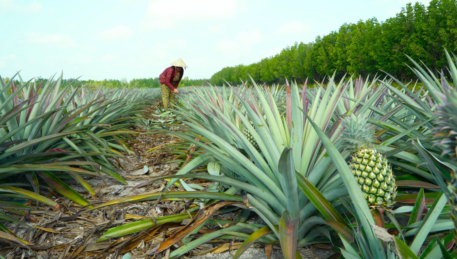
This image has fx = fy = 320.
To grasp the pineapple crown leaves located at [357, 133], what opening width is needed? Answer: ~4.1 in
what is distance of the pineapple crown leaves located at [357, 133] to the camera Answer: ~35.9 in
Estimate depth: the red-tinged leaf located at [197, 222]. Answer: ~41.0 in
